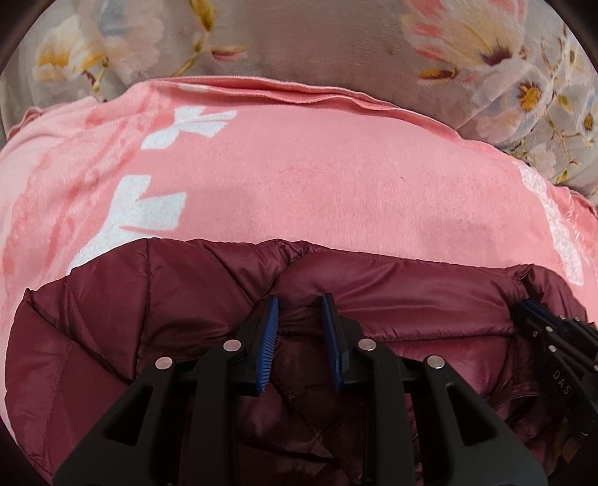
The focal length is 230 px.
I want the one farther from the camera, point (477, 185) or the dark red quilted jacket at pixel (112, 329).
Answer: Point (477, 185)
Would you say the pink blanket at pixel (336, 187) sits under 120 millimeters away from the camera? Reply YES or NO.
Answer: NO
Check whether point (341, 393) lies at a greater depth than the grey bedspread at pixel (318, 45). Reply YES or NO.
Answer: NO
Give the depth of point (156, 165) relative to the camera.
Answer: Approximately 17.9 centimeters
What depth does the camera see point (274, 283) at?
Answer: Approximately 12.7 centimeters
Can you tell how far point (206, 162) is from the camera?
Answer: Approximately 18.3 centimeters
